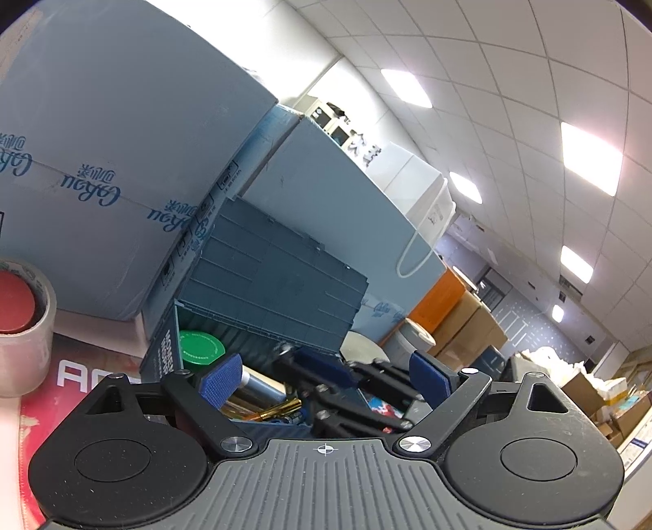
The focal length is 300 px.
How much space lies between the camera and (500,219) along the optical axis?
4.635 metres

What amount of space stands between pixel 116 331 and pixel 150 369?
0.075 m

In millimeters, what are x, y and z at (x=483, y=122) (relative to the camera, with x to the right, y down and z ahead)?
(1637, -1671, 2580)

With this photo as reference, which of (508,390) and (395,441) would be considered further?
(508,390)

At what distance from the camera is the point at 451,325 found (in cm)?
75.1

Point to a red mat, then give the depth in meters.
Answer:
(81, 374), 0.187 meters

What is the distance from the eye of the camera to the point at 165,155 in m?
0.201

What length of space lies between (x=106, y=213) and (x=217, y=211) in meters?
0.098

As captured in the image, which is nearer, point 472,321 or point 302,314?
point 302,314

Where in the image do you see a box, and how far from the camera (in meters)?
[164, 359], 0.203 meters

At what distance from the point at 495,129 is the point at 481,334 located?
2.743m

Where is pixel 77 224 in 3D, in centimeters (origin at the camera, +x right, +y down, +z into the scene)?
(-20.5, -4.7, 18.4)

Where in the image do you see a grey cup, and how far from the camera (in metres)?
[411,337], 0.572 metres

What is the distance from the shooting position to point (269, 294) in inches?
11.13

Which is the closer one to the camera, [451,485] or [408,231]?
[451,485]

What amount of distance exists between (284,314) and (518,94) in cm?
263.0

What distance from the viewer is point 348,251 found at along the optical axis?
14.28 inches

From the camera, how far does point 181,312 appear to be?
229 millimetres

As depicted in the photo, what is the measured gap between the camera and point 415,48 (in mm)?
2191

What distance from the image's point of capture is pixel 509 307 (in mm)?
5651

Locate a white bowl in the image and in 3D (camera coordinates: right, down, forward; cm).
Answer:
(362, 348), at (5.5, 10.6, 47.7)
